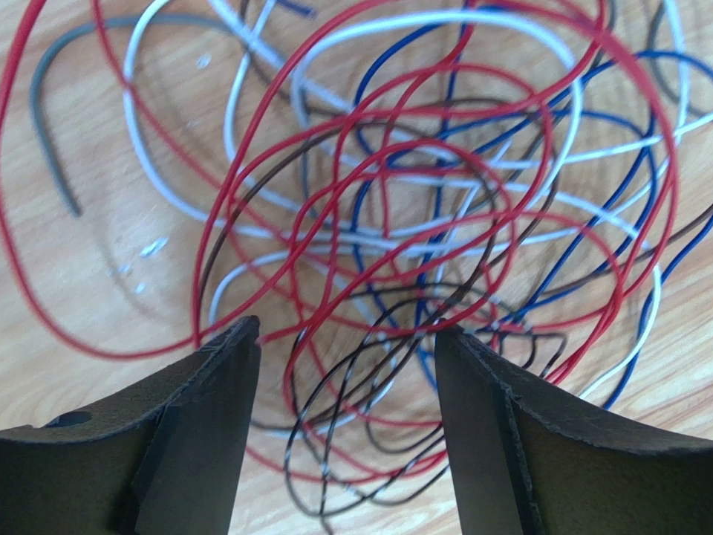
### What depth would a depth sensor at the camera report for the point at (x=261, y=45)? Use a full sentence.
From the look of it, the point at (x=261, y=45) is 13.0 centimeters from the camera.

### What depth would a depth sensor at the camera report for the point at (x=691, y=303)? Use a full sentence.
From the look of it, the point at (x=691, y=303) is 18.2 centimeters from the camera.

### What depth would a depth sensor at the camera report for the point at (x=218, y=142)? Use a full sentence.
From the look of it, the point at (x=218, y=142) is 13.6 centimeters from the camera.

### What depth would a depth sensor at the camera report for the point at (x=243, y=134)? Use a full sentence.
From the look of it, the point at (x=243, y=134) is 13.6 centimeters from the camera.

### What depth would a depth sensor at the camera report for the point at (x=386, y=417)? Use a full sentence.
From the look of it, the point at (x=386, y=417) is 17.1 centimeters from the camera.

### What depth would a depth sensor at the camera report for the point at (x=333, y=240)? Use a full sentence.
From the look of it, the point at (x=333, y=240) is 14.5 centimeters from the camera.

### The point at (x=69, y=362) is how far from the camera? Use a full sentence.
From the look of it, the point at (x=69, y=362) is 14.5 centimeters from the camera.

### In the actual world, the point at (x=333, y=240) is how far from the point at (x=243, y=134)? Use a full sentence.
The vector from the point at (x=333, y=240) to the point at (x=243, y=134) has a length of 4.0 centimeters.

